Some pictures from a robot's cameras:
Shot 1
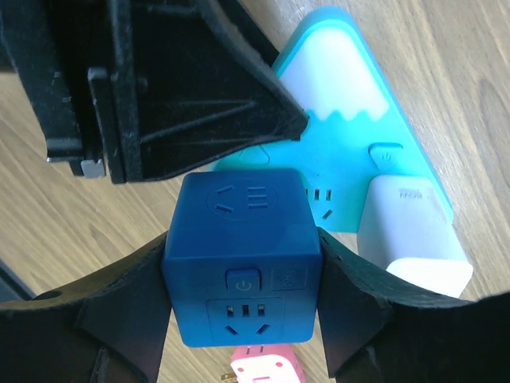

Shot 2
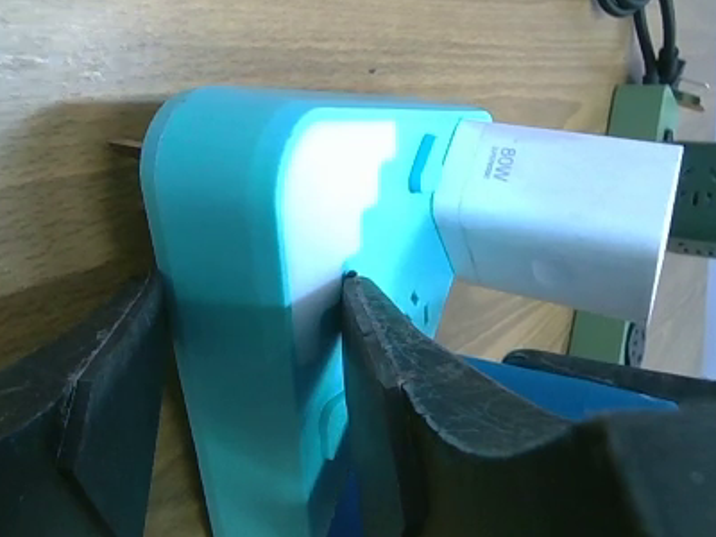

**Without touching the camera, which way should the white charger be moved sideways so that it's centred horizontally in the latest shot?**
Left.

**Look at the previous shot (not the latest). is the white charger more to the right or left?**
Right.

